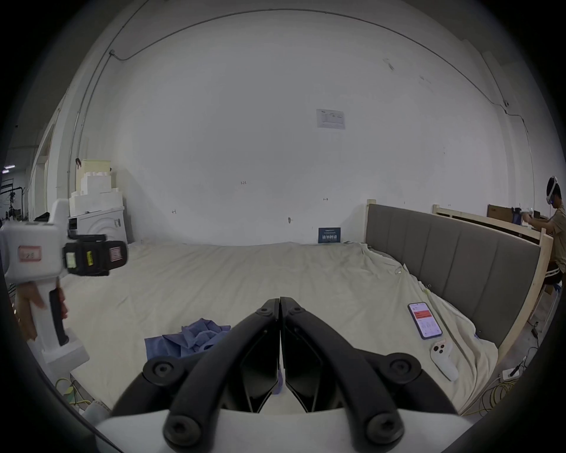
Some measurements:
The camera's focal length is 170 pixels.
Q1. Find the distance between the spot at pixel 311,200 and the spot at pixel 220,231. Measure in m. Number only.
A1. 0.75

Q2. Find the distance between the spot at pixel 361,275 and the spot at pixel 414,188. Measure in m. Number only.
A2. 1.10

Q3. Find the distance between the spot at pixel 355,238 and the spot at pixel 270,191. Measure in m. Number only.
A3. 0.75

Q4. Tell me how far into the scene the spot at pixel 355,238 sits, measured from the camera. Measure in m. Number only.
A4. 1.26

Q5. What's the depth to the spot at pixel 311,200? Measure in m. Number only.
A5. 1.21

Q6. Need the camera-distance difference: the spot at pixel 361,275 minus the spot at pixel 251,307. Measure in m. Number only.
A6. 0.17

